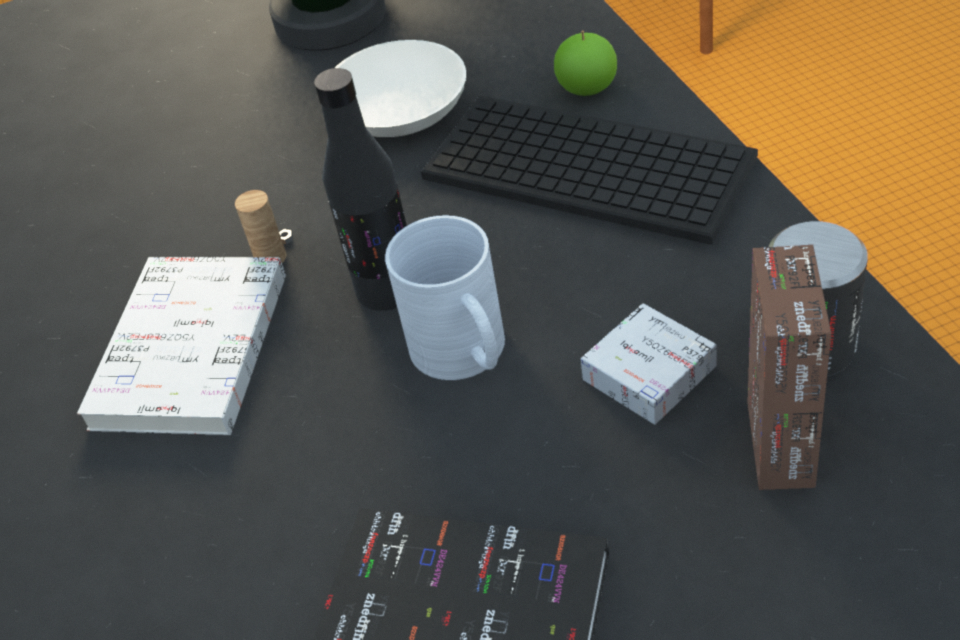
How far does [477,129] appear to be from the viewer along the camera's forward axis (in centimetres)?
126.5

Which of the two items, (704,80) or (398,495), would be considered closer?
(398,495)

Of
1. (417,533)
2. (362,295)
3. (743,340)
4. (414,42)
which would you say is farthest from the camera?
(414,42)

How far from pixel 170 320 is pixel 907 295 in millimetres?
1458

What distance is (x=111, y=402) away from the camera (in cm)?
105.5

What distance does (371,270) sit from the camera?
1.09 m

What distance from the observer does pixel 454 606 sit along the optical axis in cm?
87.5

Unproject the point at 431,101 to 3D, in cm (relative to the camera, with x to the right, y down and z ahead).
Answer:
(-5.2, -23.3, 132.6)

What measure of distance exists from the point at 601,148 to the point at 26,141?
0.64 metres

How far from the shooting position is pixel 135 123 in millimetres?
1378

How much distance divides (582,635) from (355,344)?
36.4cm

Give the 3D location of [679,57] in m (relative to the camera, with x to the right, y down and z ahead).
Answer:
(0.437, -0.575, 2.728)

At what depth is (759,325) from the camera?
2.809 feet

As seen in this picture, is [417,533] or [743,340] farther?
[743,340]

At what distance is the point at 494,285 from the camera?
1025 millimetres

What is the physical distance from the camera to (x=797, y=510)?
919mm

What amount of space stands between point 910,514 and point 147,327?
0.66 metres
